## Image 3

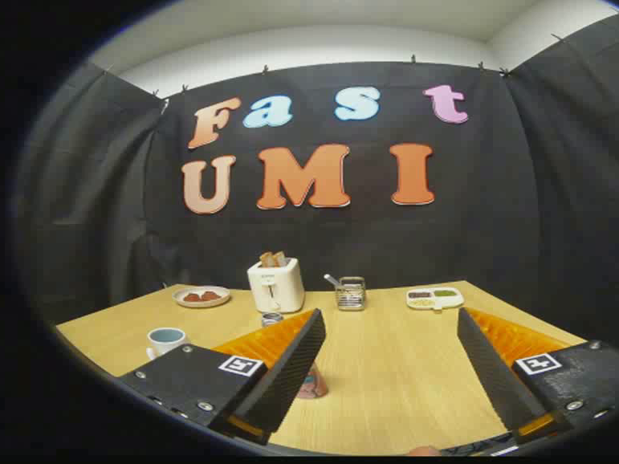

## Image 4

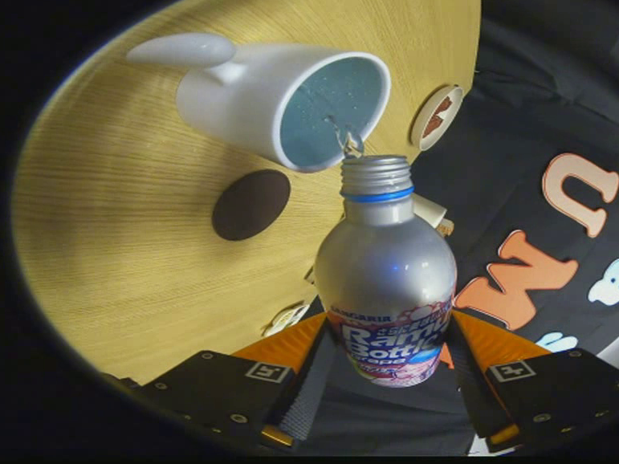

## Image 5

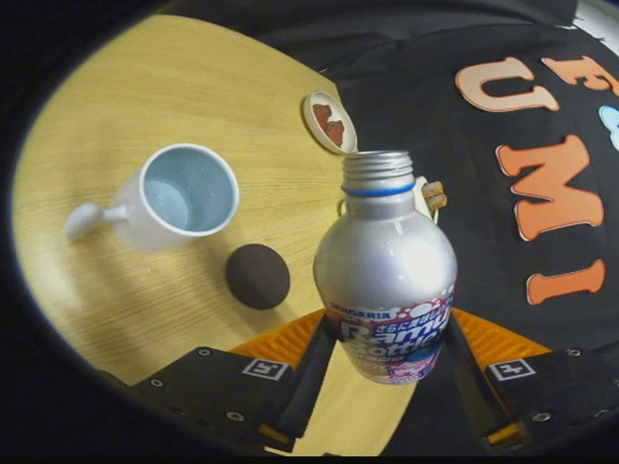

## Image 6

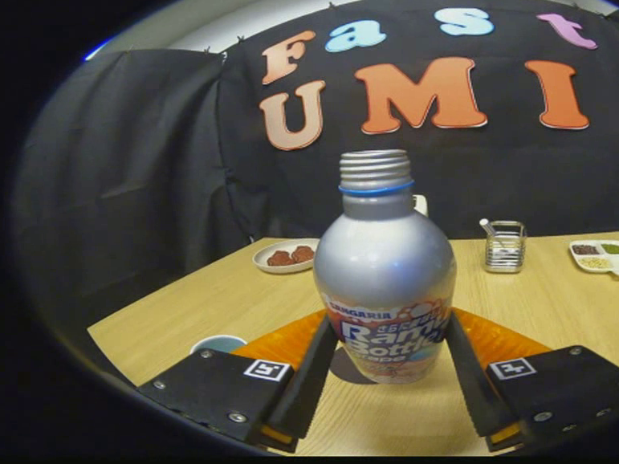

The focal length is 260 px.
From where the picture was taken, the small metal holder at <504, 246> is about 39 centimetres away.
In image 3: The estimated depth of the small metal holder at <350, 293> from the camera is 75 centimetres.
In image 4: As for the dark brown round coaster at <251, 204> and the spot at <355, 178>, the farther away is the dark brown round coaster at <251, 204>.
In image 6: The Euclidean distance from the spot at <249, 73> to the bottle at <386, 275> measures 117 centimetres.
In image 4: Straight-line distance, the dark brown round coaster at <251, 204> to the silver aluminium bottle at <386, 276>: 23 centimetres.
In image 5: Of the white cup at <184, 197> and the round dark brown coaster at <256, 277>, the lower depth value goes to the white cup.
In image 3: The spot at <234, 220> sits 104 centimetres from the camera.
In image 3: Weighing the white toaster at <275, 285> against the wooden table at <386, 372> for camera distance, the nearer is the wooden table.
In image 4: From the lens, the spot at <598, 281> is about 41 centimetres away.
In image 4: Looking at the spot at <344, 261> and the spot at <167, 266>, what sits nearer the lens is the spot at <344, 261>.
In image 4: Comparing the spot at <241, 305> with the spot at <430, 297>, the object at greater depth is the spot at <241, 305>.
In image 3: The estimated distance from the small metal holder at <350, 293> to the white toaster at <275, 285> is 22 centimetres.
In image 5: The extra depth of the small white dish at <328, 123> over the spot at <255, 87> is 19 centimetres.
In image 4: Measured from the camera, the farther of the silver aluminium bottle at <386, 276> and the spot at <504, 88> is the spot at <504, 88>.
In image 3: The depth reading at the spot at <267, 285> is 76 centimetres.
